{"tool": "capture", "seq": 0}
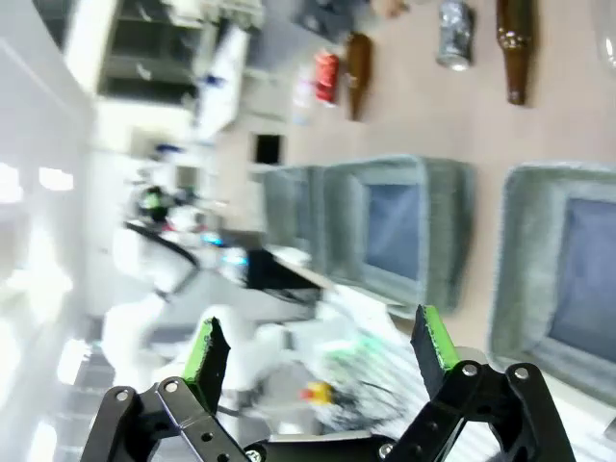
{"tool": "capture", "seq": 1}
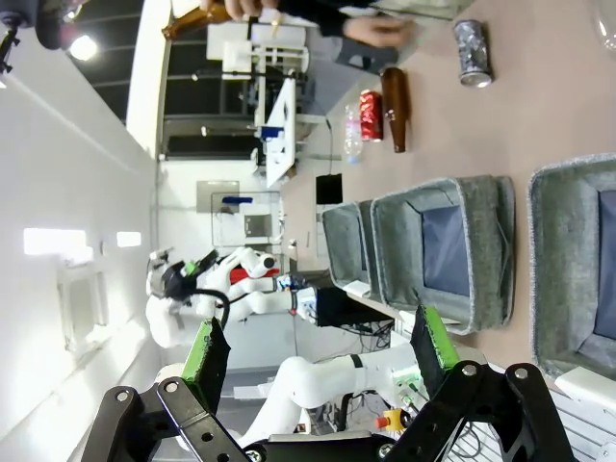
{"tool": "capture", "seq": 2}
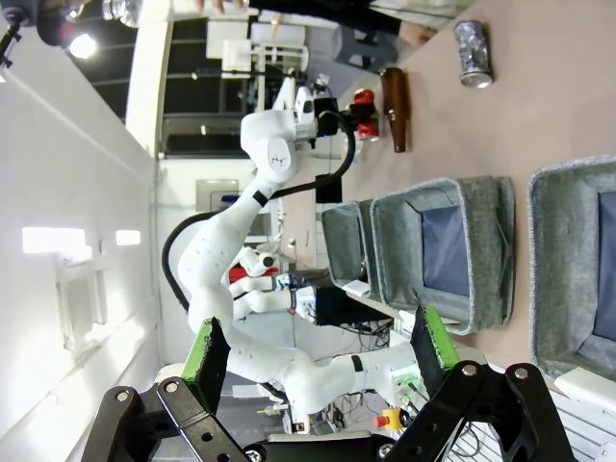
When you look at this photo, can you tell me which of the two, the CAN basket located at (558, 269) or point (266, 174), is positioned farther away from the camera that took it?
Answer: point (266, 174)
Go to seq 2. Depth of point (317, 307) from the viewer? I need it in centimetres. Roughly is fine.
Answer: around 196 centimetres
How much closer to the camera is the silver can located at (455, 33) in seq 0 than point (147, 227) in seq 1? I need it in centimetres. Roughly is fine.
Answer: 444 centimetres
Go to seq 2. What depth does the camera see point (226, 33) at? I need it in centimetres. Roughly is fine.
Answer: around 546 centimetres
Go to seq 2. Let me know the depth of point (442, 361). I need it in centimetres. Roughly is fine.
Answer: around 11 centimetres
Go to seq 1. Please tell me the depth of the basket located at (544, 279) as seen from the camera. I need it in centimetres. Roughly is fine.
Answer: around 32 centimetres
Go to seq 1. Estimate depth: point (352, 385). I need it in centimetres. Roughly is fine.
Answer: around 91 centimetres
